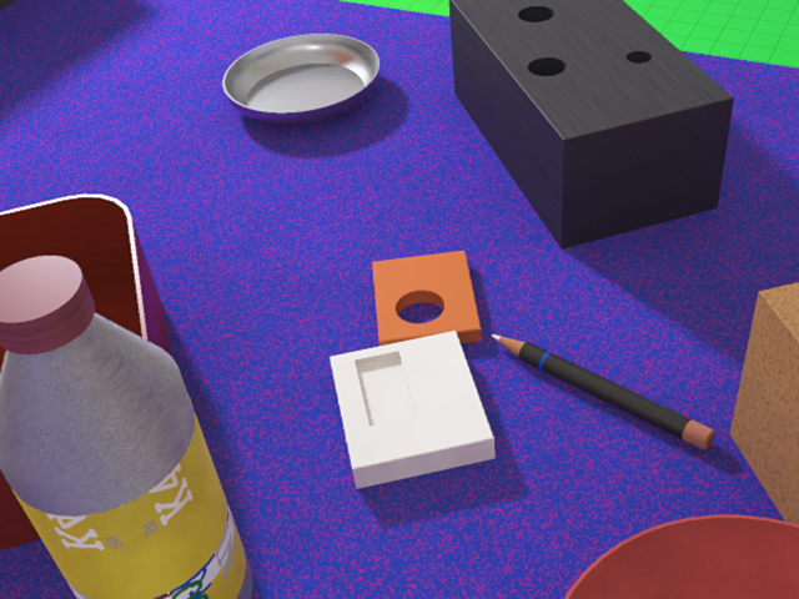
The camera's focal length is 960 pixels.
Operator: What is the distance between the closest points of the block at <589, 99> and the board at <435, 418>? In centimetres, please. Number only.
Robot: 9.6
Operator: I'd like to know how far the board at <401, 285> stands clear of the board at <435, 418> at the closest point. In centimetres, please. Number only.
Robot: 0.4
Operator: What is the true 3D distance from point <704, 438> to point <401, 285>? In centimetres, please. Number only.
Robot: 17.7
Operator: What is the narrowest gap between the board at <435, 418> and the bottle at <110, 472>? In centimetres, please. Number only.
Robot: 5.6
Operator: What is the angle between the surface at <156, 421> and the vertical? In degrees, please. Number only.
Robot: 30
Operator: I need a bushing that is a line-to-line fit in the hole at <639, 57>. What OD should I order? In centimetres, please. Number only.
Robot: 1.4
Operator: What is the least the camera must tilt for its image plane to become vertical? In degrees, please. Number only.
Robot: 42
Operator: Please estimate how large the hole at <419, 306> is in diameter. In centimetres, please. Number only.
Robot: 2.6
